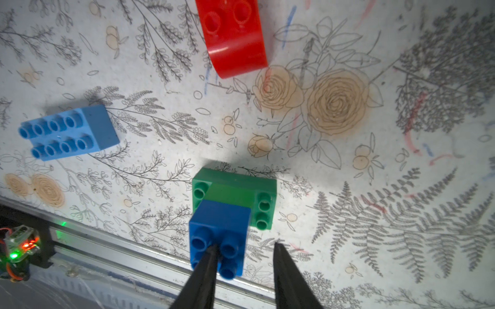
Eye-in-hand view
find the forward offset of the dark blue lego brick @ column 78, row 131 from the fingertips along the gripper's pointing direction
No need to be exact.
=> Approx. 6cm
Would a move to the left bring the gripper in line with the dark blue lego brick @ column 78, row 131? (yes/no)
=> Yes
